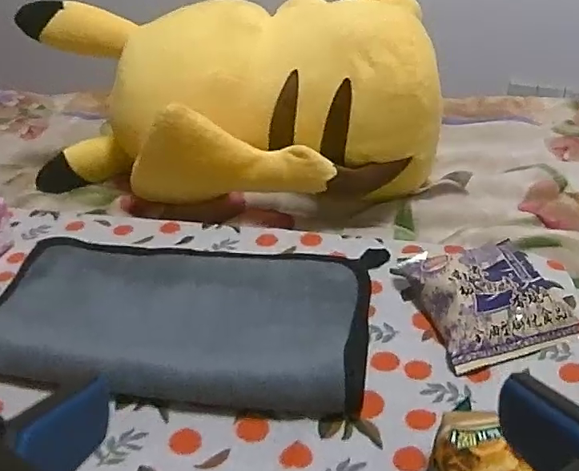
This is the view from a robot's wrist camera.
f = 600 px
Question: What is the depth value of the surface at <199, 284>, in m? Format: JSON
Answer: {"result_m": 0.488}

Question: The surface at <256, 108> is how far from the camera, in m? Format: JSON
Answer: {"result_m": 0.624}

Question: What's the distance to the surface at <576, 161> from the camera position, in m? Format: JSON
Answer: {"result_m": 0.767}

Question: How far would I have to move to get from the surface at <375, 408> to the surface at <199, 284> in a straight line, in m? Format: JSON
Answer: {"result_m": 0.187}

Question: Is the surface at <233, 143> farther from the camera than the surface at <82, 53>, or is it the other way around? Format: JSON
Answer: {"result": "surface at <82, 53>"}

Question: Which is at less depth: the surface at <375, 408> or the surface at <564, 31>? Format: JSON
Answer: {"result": "surface at <375, 408>"}

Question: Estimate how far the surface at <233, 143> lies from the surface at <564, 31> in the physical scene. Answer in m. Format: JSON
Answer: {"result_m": 1.333}

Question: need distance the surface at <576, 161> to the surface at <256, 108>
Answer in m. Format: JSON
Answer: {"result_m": 0.465}

